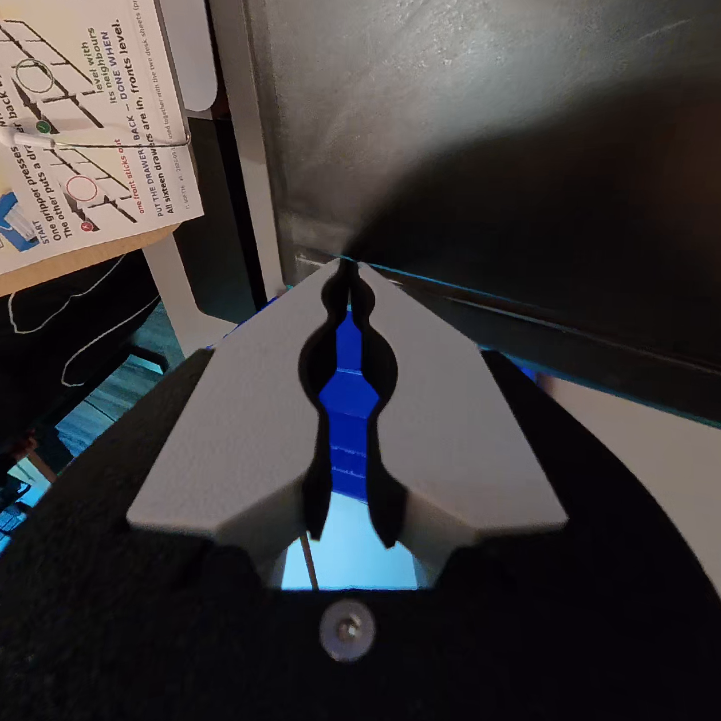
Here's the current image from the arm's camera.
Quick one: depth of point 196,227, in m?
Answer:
0.486
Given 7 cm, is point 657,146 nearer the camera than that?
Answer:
Nope
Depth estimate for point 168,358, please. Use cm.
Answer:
237.6
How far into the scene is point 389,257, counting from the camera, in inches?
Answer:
5.5
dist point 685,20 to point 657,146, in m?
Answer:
0.022
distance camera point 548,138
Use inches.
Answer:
3.9
